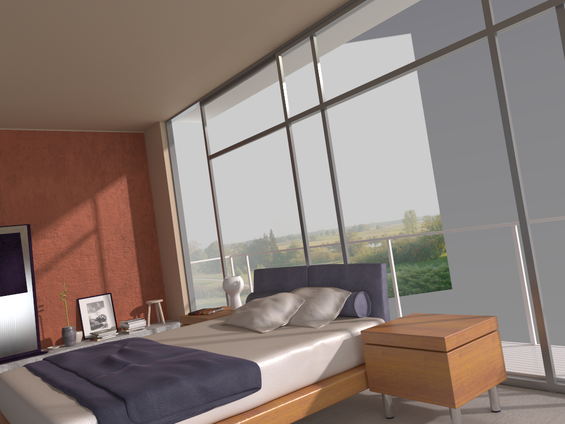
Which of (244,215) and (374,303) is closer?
(374,303)

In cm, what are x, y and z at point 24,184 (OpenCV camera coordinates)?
(-339, -36, 641)

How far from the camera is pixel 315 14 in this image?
14.3 ft

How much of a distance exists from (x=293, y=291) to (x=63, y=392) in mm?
1985

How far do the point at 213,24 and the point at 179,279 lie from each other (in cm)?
386

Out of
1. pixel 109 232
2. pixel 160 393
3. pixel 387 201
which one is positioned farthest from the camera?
pixel 387 201

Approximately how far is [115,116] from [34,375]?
4.10 meters

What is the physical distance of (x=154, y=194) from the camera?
7407 millimetres

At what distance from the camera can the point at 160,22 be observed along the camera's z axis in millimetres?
4095

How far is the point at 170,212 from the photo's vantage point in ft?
23.1

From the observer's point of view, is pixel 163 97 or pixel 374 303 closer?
pixel 374 303

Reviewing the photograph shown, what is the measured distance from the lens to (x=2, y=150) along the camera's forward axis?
6.31 meters

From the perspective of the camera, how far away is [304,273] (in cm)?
431

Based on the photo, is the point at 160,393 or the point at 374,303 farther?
the point at 374,303

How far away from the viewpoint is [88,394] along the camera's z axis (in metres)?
2.46

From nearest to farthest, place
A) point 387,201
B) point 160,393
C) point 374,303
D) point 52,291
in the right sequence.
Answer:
point 160,393 → point 374,303 → point 52,291 → point 387,201

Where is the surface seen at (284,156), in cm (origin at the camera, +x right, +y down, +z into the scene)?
(12, -273, 2406)

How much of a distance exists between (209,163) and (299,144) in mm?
18021

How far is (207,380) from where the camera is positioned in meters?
2.53

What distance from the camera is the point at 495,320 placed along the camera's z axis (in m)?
3.00

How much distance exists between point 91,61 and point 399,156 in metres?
20.7

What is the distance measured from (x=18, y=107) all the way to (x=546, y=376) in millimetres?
5837

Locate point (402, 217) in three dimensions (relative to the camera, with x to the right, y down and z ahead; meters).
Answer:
(5.82, 0.28, 23.75)
